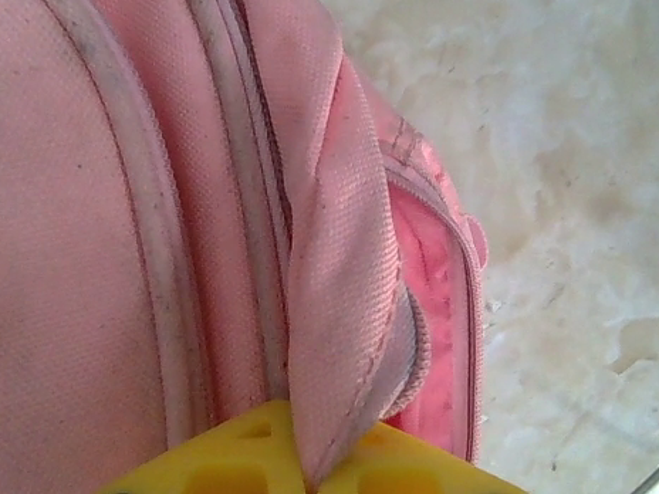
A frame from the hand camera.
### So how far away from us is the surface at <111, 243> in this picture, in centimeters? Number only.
11.3

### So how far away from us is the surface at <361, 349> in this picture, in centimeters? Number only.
7.3

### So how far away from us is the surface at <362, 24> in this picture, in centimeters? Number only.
24.1

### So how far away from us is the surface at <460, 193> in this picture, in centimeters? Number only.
26.6

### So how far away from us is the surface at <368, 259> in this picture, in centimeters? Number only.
7.7

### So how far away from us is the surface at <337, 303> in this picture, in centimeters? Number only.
7.6

